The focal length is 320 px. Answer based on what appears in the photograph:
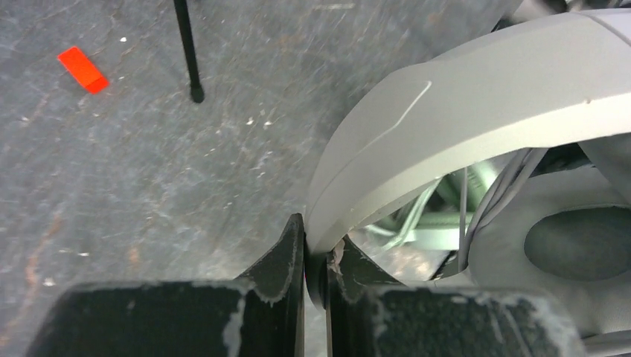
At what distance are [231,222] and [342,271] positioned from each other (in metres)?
0.37

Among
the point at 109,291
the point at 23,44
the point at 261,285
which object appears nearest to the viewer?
the point at 109,291

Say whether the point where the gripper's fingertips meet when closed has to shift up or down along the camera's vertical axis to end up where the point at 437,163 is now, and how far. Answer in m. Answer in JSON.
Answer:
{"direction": "up", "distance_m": 0.022}

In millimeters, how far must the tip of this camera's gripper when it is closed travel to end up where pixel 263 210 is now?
306

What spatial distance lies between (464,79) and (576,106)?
0.03 meters

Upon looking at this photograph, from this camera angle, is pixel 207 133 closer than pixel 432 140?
No

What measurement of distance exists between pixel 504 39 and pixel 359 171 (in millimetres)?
52

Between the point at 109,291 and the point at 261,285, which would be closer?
the point at 109,291

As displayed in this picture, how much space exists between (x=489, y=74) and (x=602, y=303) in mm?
150

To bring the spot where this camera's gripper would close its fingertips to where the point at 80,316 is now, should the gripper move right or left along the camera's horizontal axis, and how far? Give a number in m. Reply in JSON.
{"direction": "left", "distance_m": 0.022}

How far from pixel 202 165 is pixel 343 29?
30.0cm

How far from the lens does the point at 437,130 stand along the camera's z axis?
7.7 centimetres

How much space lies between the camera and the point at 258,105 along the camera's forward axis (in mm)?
462

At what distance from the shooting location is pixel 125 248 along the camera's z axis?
405 millimetres

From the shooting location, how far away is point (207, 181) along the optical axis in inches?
17.12

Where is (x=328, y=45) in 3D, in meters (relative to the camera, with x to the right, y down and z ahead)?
(0.012, -0.206, 0.494)

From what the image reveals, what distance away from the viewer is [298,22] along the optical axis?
0.49m

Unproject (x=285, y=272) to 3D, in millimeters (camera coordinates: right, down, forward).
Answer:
(-9, 24, 83)

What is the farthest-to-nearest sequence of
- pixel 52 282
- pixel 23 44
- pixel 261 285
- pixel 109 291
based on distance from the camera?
pixel 23 44
pixel 52 282
pixel 261 285
pixel 109 291

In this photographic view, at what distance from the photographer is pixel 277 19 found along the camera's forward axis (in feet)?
1.59

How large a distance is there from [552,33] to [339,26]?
469 mm

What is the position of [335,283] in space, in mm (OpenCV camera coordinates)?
(3, 24, 75)

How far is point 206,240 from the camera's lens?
0.42 m

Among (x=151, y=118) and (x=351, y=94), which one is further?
(x=351, y=94)

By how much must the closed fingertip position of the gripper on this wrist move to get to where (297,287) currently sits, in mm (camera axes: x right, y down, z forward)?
(-3, 6, -77)

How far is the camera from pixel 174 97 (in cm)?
44.0

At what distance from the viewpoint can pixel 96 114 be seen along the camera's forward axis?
0.42 m
